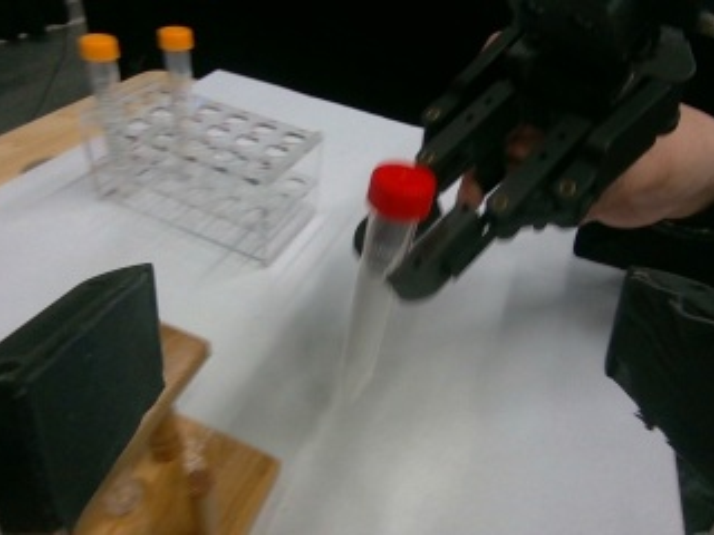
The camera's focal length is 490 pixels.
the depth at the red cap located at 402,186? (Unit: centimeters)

15.5 cm.

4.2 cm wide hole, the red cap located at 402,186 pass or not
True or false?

True.

